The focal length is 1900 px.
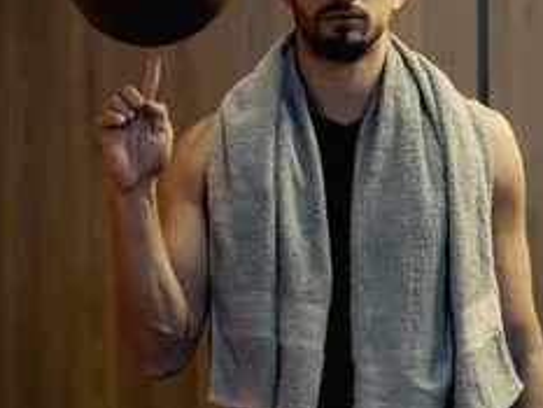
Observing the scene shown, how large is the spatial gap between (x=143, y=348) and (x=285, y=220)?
0.86 feet

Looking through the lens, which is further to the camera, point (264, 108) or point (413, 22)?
point (413, 22)

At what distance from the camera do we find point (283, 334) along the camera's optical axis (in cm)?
255

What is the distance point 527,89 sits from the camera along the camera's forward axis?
413 cm

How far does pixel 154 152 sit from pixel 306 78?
1.39 feet

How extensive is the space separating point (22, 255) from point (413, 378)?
1.80m

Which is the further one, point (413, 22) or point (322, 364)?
point (413, 22)

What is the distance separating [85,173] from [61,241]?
16 centimetres

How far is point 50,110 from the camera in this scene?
13.6 ft

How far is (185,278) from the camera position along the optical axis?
261 centimetres

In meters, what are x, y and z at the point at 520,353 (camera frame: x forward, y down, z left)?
(2.64, 0.21, -0.35)

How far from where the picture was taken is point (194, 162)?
2.70 metres

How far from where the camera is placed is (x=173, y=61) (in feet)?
13.5

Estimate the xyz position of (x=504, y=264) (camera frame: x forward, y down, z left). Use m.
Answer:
(2.68, 0.09, -0.33)

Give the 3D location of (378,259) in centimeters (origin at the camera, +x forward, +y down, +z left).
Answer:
(258, 8, -15)

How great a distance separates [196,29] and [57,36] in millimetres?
1883

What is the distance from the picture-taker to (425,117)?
269 centimetres

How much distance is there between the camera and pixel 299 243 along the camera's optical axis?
2.58 meters

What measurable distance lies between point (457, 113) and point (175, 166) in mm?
412

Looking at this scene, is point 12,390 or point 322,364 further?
point 12,390

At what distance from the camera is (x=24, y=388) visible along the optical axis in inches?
165
